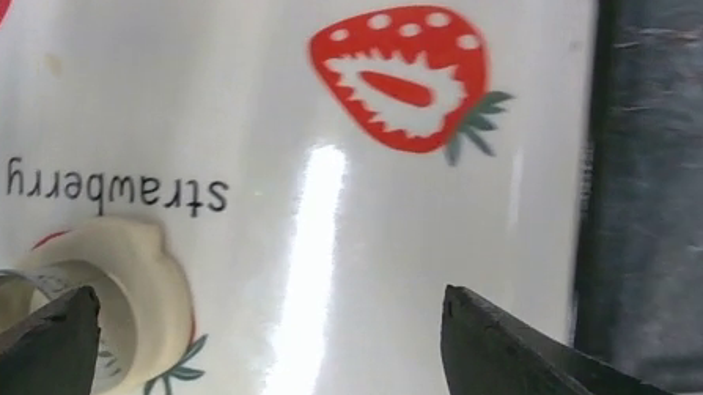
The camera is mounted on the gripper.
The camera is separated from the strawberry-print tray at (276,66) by 23.6 cm.
